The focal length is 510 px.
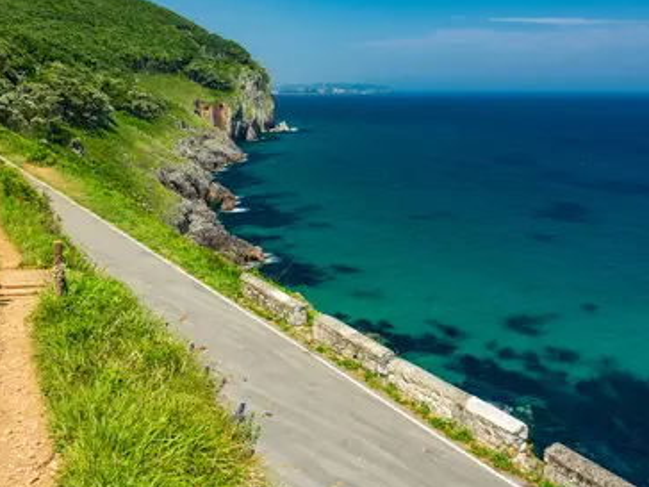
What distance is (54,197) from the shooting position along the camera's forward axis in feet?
88.2

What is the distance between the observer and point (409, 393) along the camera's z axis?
1309cm

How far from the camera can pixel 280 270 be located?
41.6 m

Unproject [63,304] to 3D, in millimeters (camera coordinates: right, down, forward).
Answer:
(-5439, 1268, 10320)

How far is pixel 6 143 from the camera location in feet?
104

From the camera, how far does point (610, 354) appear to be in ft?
100

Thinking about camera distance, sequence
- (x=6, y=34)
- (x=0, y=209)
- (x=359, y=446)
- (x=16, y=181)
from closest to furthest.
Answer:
1. (x=359, y=446)
2. (x=0, y=209)
3. (x=16, y=181)
4. (x=6, y=34)

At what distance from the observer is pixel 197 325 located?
15634 mm

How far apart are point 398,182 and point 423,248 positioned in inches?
1255

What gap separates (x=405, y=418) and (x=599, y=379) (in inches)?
797

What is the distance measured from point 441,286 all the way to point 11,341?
33.5 metres

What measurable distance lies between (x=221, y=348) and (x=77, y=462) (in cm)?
833

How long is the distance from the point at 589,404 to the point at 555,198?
49288mm

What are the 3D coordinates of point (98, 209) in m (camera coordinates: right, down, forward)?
(-12.12, -1.80, 26.82)

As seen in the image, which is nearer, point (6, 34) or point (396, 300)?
point (396, 300)

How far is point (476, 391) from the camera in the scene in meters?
26.0

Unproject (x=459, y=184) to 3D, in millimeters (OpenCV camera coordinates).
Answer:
(20086, -8750, 77588)

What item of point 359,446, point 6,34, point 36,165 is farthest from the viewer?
point 6,34

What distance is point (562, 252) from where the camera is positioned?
4832 centimetres

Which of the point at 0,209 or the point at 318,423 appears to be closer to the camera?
the point at 318,423

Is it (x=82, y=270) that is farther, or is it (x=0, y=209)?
(x=0, y=209)

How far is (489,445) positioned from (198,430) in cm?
737

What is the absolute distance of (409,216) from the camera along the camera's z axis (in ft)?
195
